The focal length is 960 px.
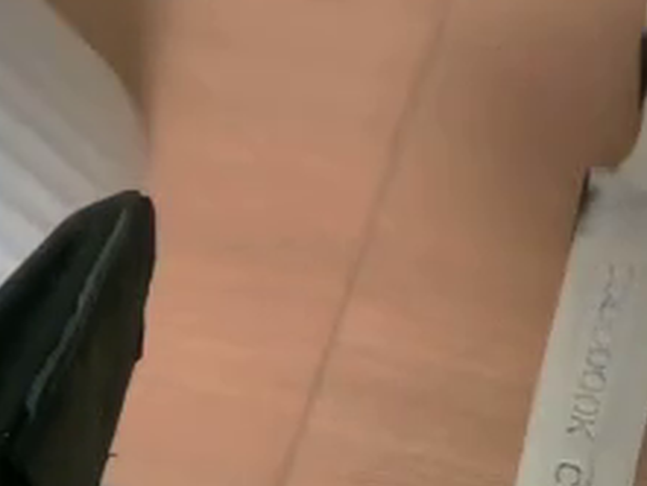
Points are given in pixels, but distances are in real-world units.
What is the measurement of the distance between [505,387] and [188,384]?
0.129 metres

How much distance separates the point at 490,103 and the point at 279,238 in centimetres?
10.8

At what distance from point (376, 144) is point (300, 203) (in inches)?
1.65

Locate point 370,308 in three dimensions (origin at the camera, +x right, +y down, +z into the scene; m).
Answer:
(0.020, 0.027, 0.391)

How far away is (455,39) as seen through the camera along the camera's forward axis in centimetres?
43.3

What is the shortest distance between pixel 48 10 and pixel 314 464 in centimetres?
20.9

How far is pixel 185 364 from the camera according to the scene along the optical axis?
1.328 feet

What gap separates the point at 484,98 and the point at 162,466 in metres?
0.204

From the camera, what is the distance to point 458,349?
1.223 ft

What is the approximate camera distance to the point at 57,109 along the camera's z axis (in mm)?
382

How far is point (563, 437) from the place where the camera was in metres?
0.336

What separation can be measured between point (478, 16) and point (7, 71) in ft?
0.665

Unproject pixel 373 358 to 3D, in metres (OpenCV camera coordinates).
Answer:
(0.021, 0.047, 0.382)

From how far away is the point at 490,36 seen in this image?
16.84 inches

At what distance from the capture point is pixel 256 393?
390 mm

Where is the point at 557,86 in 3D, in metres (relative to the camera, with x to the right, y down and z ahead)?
(0.102, -0.068, 0.407)

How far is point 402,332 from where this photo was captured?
1.255 feet

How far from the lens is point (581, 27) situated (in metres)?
0.416
